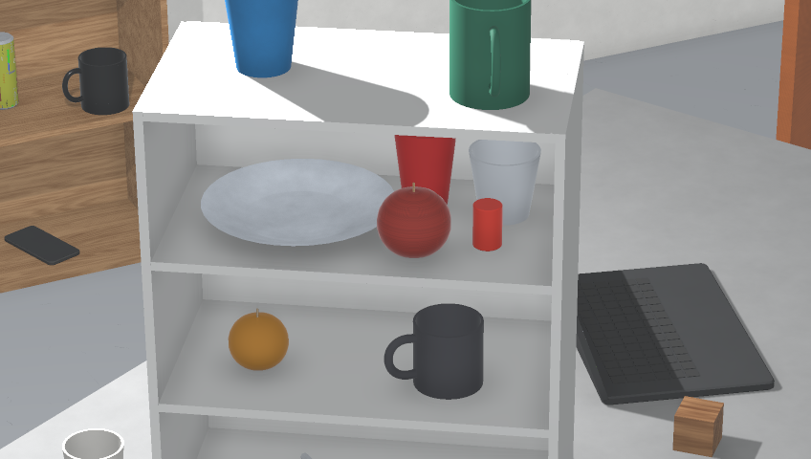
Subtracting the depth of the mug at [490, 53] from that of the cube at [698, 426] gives 0.4 metres.
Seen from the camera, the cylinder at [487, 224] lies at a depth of 2.9 metres.
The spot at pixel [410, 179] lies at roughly 3.0 metres from the camera.
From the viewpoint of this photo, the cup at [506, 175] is 2.9 metres away.
